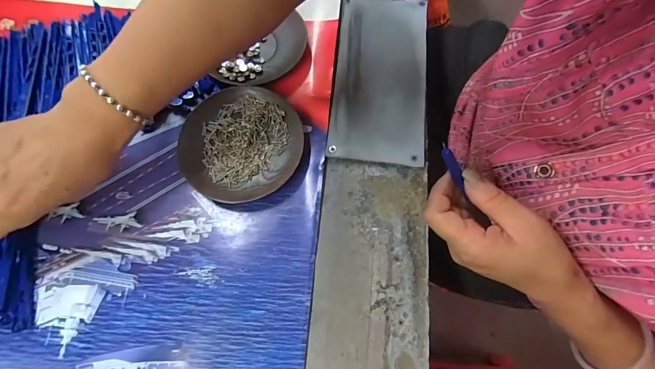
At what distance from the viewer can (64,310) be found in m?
0.277

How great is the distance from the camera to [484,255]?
0.236 m

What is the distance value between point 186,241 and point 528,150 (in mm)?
316

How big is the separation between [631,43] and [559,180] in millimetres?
109

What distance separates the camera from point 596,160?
250 mm

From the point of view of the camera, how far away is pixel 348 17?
36.0 centimetres

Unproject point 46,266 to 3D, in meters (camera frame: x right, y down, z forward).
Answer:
(-0.249, 0.073, 0.289)

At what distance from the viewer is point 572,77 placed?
0.223 metres

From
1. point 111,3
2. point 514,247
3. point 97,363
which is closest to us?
point 514,247

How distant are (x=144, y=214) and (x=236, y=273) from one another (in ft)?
0.346

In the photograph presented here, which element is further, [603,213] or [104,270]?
[104,270]

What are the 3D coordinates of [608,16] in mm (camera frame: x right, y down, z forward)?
(161, -96, 187)

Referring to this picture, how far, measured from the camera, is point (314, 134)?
12.81 inches

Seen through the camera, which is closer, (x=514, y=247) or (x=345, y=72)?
(x=514, y=247)

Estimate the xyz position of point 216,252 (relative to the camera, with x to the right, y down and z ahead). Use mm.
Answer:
(-99, 61, 291)

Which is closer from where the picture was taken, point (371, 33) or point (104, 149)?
point (104, 149)

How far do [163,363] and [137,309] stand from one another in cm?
5.0

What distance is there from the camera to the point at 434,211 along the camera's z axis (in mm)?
249

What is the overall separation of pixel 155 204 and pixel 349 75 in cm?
23.1

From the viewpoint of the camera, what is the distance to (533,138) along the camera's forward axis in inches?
10.84

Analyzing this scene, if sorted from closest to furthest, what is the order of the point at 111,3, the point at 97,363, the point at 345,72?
the point at 97,363, the point at 345,72, the point at 111,3

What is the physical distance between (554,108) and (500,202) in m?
0.078

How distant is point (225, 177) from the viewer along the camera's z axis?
0.304 metres
